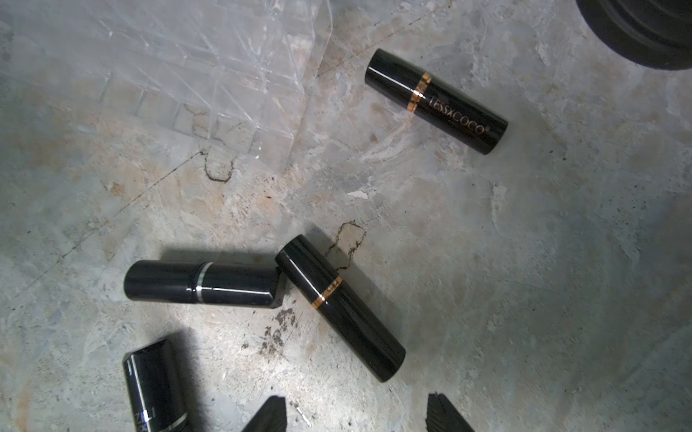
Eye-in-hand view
From where this photo was taken, how far away is the lettered lipstick at pixel (437, 101) in millimetres? Digits only.
=> 131
How far does the silver-banded lipstick at pixel (203, 284) sit from the gold-banded lipstick at pixel (338, 306) in millimetres? Digits only.
=> 70
Along the viewing direction, how far away is the silver-banded lipstick at pixel (203, 284) in millimetres? Digits only.
=> 134
